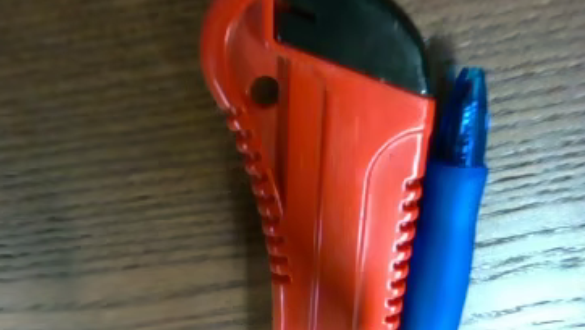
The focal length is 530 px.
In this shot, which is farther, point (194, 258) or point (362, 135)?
point (194, 258)

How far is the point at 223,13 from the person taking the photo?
80 millimetres

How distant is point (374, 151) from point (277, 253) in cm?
2.6

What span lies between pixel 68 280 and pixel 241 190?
0.143ft

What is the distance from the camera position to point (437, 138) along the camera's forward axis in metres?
0.100

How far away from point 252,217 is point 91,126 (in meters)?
0.037

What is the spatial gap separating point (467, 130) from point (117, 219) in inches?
2.77

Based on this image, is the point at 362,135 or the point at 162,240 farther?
the point at 162,240

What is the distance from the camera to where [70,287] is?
110 mm

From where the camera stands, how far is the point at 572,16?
101 mm

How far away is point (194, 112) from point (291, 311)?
0.043 m

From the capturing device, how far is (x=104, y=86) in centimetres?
9.8

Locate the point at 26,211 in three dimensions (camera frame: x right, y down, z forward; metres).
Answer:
(-0.055, 0.009, 0.105)

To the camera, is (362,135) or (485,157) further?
(485,157)

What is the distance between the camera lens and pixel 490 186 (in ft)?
0.360

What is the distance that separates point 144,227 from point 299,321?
3.7cm

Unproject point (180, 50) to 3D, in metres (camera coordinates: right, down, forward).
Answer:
(-0.021, -0.021, 0.097)

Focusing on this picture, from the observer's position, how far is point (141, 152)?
0.336 feet

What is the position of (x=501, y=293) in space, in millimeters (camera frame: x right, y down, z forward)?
(46, 29, 118)

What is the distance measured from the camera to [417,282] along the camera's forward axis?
0.104m

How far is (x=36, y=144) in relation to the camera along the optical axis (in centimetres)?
10.1
